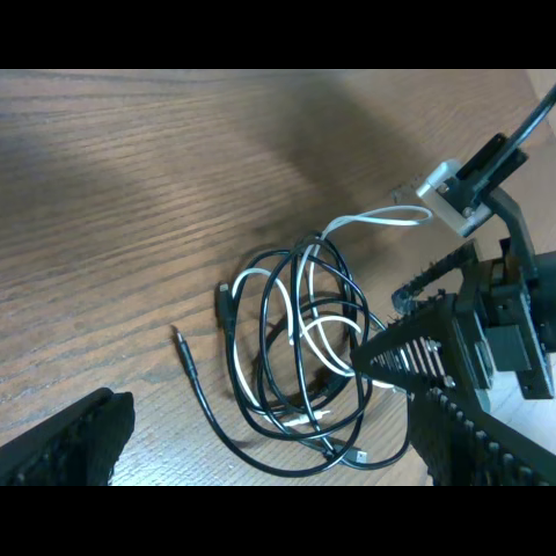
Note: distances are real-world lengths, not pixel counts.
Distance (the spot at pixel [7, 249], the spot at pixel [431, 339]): 0.241 meters
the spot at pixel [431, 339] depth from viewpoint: 0.197 meters
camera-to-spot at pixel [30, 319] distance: 0.211 meters
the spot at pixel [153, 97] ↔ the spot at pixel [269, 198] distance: 0.117 meters
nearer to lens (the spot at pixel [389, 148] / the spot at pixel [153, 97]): The spot at pixel [153, 97]
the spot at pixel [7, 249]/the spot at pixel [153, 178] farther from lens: The spot at pixel [153, 178]
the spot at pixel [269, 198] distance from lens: 0.321 meters
